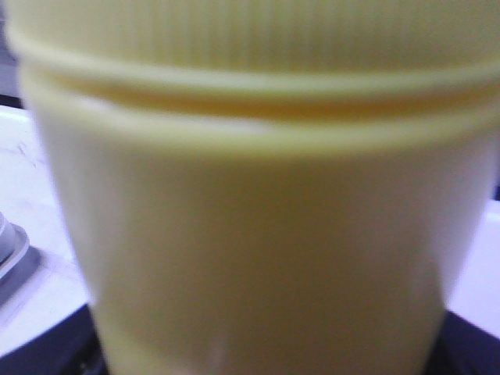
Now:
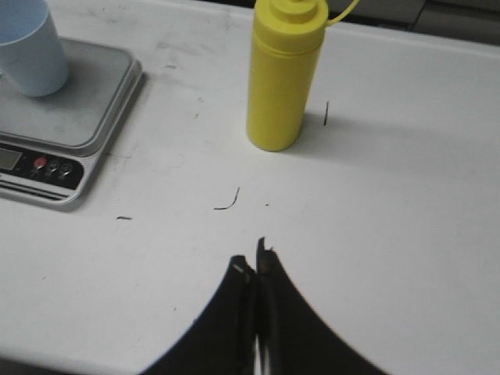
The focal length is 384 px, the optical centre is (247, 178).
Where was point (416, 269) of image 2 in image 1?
out of view
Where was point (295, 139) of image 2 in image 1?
out of view
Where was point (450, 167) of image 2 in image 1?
out of view
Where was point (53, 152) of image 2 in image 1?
out of view
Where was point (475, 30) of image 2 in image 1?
out of view
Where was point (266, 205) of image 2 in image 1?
out of view
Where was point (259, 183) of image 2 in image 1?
out of view
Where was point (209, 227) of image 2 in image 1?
out of view
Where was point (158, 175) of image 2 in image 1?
out of view
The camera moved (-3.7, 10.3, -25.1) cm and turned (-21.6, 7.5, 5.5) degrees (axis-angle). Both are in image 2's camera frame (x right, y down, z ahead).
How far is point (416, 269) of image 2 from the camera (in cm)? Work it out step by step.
Match in image 1: out of view, so can't triangulate
Depth ≈ 38.0 cm
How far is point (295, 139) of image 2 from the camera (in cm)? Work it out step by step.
Match in image 1: out of view, so can't triangulate
Depth ≈ 44.7 cm
